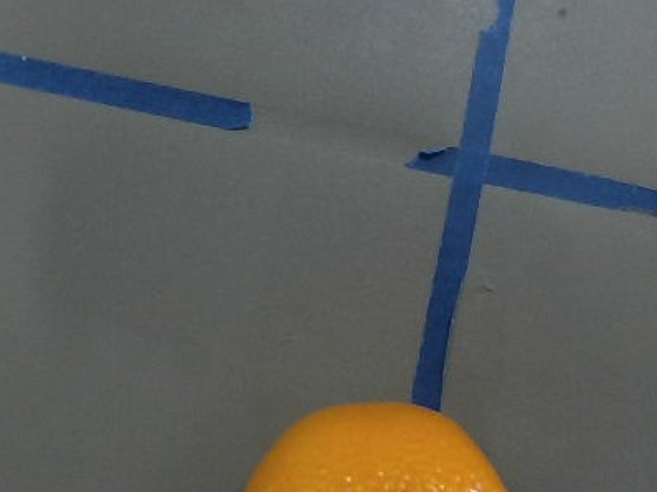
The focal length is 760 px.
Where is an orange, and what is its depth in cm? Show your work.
Pixel: (368, 476)
Endpoints: (253, 477), (497, 477)
Apparent span = 497 − 253 = 244 px
Real span ≈ 6.2 cm
Depth = focal length × real span / apparent span = 760 × 6.2 / 244 = 19.3 cm
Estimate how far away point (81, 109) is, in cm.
24.4
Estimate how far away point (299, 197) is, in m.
0.243
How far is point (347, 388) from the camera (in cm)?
23.4
